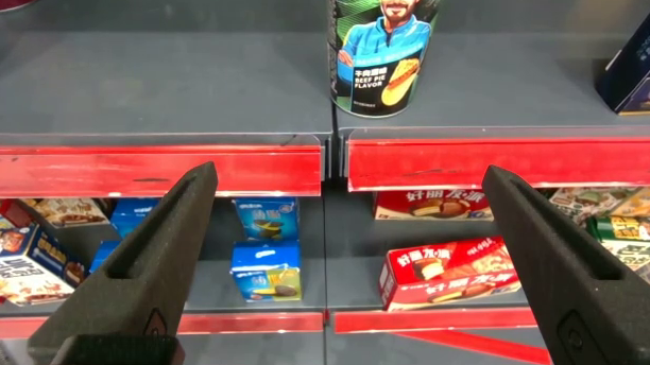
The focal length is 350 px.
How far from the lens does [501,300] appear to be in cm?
51.8

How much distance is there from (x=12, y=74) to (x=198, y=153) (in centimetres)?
19.5

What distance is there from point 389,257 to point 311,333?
294 millimetres

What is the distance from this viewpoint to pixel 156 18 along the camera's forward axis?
1.136ft

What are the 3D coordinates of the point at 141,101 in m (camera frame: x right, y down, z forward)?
(-0.144, -0.064, 0.274)

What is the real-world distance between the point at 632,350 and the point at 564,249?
2.6 centimetres

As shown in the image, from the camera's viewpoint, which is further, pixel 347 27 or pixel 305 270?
pixel 305 270

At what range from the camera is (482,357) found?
0.696 m

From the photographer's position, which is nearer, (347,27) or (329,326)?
(347,27)

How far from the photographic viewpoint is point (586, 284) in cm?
7.4

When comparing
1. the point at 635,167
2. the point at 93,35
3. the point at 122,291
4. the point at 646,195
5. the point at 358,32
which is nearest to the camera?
the point at 122,291

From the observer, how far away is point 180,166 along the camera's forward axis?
0.252 metres

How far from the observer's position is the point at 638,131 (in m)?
0.242

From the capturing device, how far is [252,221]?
1.720 ft

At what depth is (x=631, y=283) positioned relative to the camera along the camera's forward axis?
74 millimetres

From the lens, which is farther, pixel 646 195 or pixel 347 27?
pixel 646 195

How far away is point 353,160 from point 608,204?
453 millimetres

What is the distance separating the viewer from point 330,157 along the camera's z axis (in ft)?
0.831

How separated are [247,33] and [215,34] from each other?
31 mm

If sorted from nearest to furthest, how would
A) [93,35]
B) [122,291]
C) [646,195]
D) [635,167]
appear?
1. [122,291]
2. [635,167]
3. [93,35]
4. [646,195]

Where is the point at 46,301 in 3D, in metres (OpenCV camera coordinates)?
(-0.412, 0.177, 0.511)

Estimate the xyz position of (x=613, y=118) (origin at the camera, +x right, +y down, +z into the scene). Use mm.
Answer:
(209, -47, 248)
